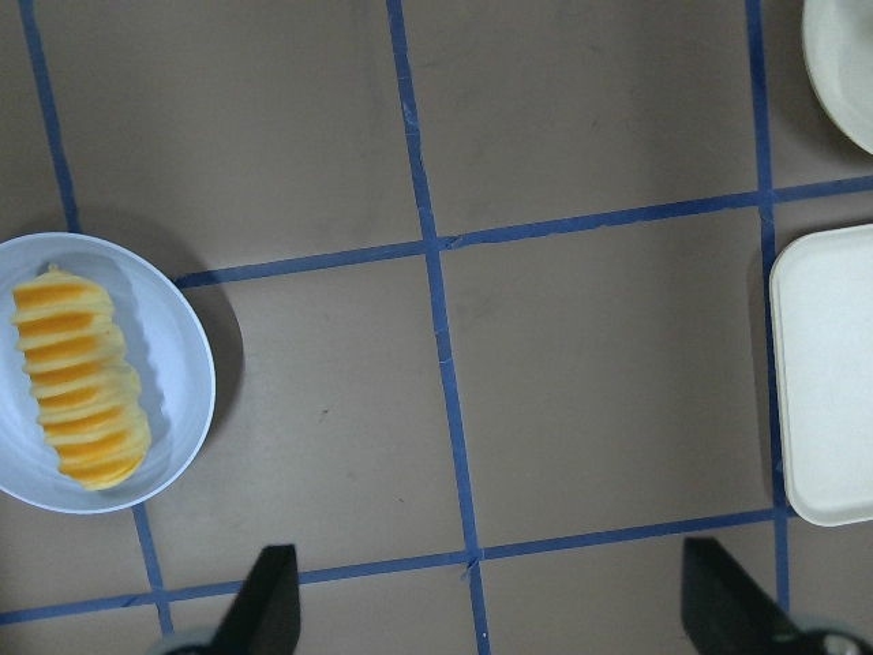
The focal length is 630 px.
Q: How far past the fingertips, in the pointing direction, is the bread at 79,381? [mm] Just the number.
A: 259
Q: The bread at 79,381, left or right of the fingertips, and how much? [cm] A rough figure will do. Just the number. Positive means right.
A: -25
